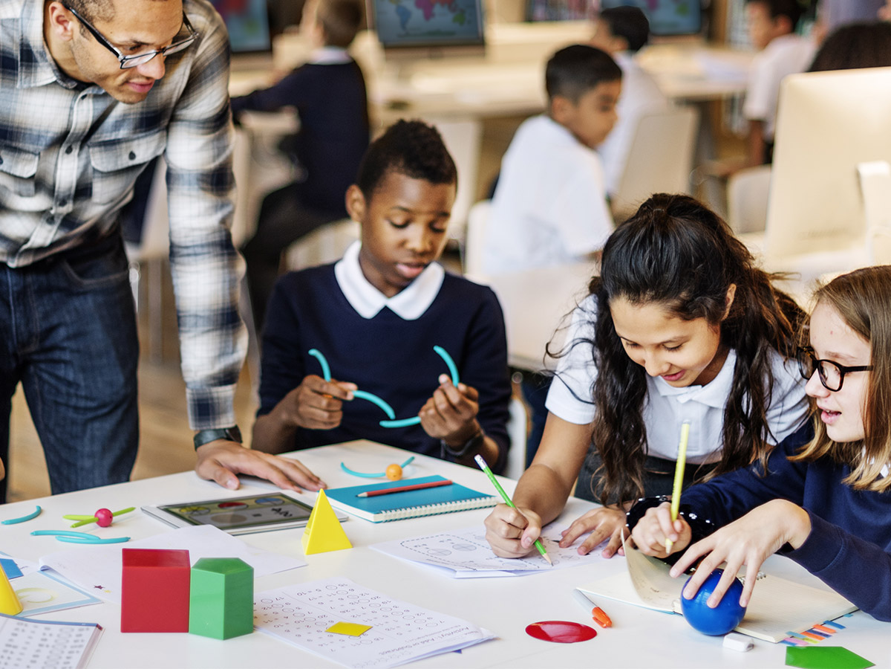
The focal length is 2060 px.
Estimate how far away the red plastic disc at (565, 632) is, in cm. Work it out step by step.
Edge pixels: (526, 631), (596, 631)
Physical size parallel to the image plane ~ 8.5 cm
Size in the image = 596 - 526 = 70 px
Distance from the camera = focal length * physical size / size in the image = 2060 * 8.5 / 70 = 250.1 cm
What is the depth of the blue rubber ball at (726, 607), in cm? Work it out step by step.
Edge pixels: (689, 624), (741, 581)
Physical size parallel to the image plane ~ 8.0 cm
Size in the image = sqrt((741 - 689)**2 + (624 - 581)**2) = 67 px
Distance from the camera = focal length * physical size / size in the image = 2060 * 8.0 / 67 = 246.0 cm
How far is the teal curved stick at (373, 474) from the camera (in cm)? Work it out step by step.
Edge pixels: (340, 465), (415, 458)
Physical size parallel to the image plane ~ 11.2 cm
Size in the image = sqrt((415 - 340)**2 + (465 - 458)**2) = 75 px
Distance from the camera = focal length * physical size / size in the image = 2060 * 11.2 / 75 = 307.6 cm
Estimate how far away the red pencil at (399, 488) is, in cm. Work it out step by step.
Edge pixels: (357, 496), (452, 481)
Physical size parallel to the image plane ~ 13.9 cm
Size in the image = sqrt((452 - 357)**2 + (496 - 481)**2) = 96 px
Distance from the camera = focal length * physical size / size in the image = 2060 * 13.9 / 96 = 298.3 cm
